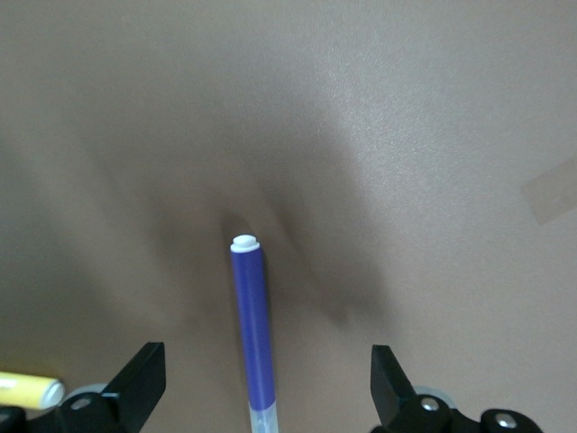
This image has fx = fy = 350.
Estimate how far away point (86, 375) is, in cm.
21.1
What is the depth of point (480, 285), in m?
0.18
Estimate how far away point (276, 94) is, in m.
0.17
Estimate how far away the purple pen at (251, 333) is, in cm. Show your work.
True span ≈ 1.6 cm
Edge pixels: (241, 335), (269, 332)
Apparent span = √((269 − 241)² + (335 − 332)²) = 28 px
Distance from the camera = focal length × true span / apparent span = 350 × 1.6 / 28 = 20.0 cm
